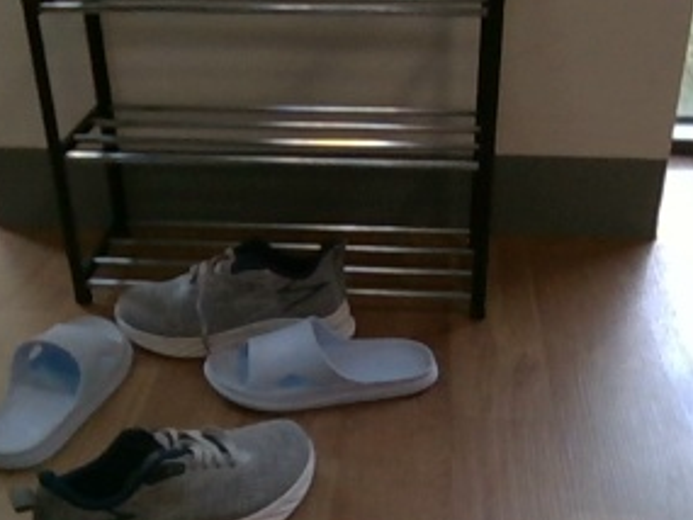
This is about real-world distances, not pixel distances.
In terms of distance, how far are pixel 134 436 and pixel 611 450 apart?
1.513 feet

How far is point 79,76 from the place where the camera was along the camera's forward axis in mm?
1298

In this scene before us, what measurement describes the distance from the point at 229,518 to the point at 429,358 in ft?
1.041

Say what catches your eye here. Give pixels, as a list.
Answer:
- dark skirting board [575, 193]

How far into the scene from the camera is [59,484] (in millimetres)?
763

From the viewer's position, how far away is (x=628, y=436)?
0.958 meters

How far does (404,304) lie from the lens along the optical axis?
1.204m

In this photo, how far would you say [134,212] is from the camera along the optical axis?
55.01 inches

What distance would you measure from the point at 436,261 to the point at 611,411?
1.227 ft

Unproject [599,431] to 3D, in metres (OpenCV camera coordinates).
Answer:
(0.256, 0.174, 0.967)

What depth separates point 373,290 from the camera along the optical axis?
4.024 ft

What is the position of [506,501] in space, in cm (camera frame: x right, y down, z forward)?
(14.8, 22.3, 87.2)

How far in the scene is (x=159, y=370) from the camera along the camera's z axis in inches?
41.18

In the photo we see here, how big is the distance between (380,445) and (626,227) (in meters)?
0.548

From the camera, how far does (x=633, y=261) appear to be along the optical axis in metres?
1.309
